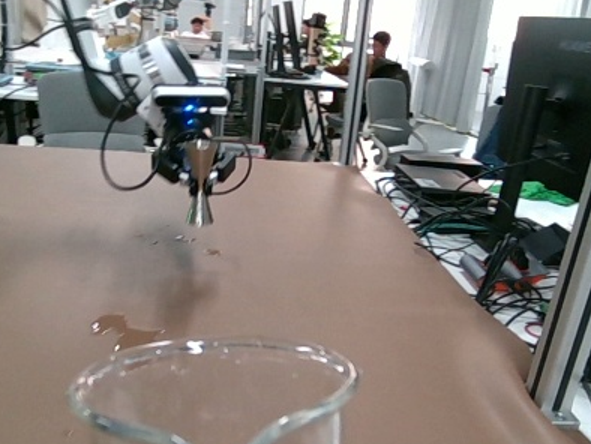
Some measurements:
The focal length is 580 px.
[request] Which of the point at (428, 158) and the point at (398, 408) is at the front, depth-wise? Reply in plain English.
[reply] I'd say the point at (398, 408).
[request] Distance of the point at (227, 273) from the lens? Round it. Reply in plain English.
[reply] 94 centimetres from the camera.
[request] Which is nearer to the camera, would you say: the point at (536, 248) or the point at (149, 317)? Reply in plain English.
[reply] Looks like the point at (149, 317).
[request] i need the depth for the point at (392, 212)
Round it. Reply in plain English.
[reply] Somewhere near 135 centimetres.
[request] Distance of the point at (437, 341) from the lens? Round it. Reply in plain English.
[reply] Close to 80 centimetres.
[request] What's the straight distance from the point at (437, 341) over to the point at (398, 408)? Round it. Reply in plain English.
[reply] Best guess: 18 centimetres.
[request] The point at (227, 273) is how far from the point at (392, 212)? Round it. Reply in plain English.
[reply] My estimate is 54 centimetres.
